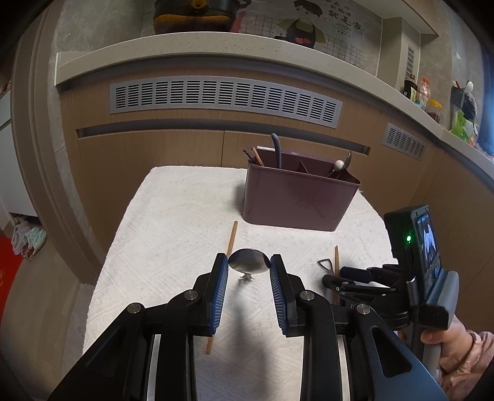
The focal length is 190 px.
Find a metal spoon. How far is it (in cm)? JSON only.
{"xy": [249, 265], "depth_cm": 13.3}
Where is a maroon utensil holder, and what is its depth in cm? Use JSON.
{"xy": [296, 197], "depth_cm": 28.3}
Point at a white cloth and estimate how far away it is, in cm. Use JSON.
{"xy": [173, 228], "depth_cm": 28.0}
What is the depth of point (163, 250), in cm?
24.5
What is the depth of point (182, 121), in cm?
40.6
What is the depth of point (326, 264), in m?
0.265
